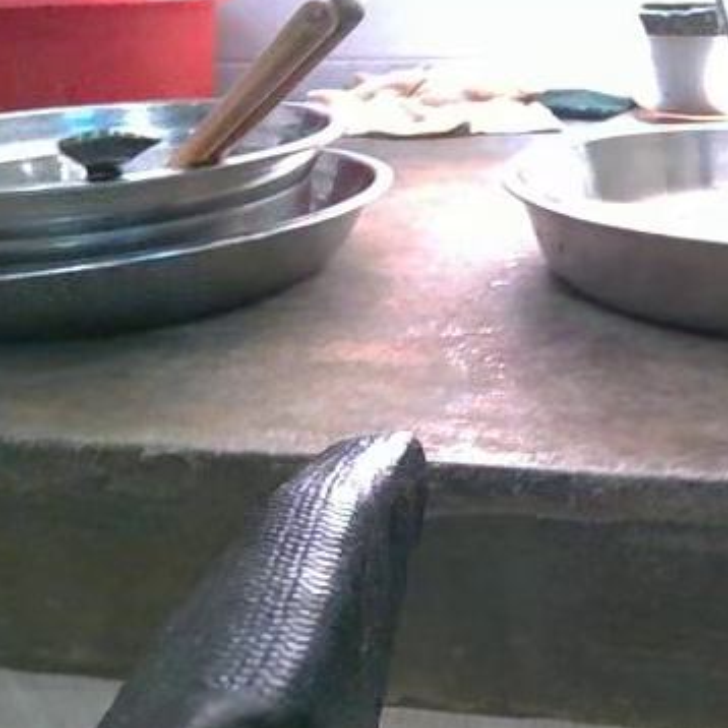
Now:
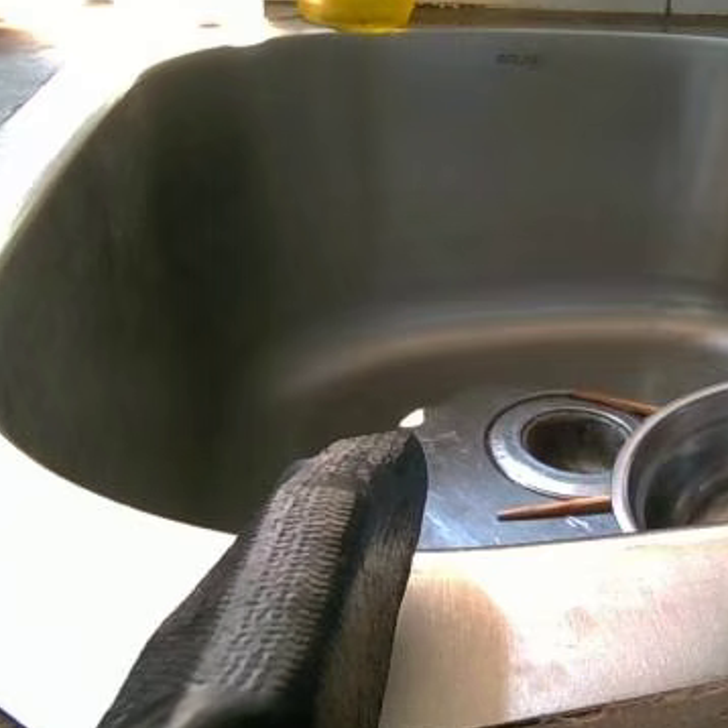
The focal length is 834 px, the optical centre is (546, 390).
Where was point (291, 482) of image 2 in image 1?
on the gripper
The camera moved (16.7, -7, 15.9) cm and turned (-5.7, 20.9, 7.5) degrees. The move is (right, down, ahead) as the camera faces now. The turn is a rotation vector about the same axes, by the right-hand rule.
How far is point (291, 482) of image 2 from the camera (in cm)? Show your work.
Match in image 1: it moves with the camera, so can't triangulate
Depth ≈ 8.3 cm
